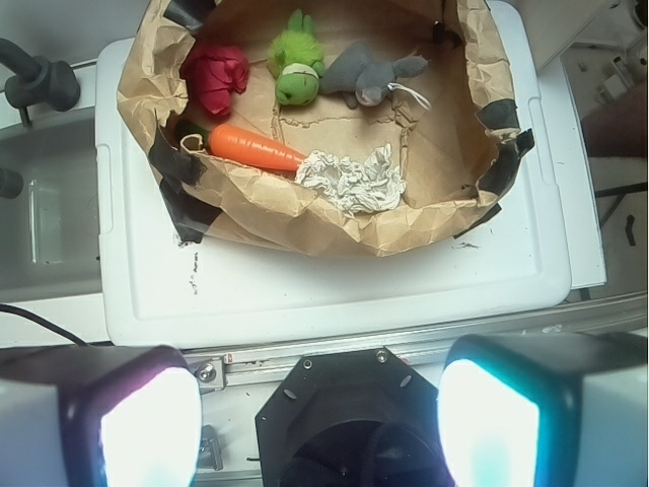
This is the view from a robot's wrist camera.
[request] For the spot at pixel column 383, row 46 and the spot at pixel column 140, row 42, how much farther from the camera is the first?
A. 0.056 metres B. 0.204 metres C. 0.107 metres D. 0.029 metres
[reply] C
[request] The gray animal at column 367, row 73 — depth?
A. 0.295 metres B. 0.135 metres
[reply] A
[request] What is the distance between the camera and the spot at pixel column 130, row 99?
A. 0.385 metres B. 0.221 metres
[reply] B
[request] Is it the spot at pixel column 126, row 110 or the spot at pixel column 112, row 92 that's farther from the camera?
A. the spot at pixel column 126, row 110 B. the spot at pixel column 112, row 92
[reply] B
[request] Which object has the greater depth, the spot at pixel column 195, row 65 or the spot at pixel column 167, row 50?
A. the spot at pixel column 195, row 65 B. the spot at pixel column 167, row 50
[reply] A
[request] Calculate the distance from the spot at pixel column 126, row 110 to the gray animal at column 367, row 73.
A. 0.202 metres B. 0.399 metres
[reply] A
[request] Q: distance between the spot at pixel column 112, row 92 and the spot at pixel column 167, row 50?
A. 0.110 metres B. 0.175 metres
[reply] B
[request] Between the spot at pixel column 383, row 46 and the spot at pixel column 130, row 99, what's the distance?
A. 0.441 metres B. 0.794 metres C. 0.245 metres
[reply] C
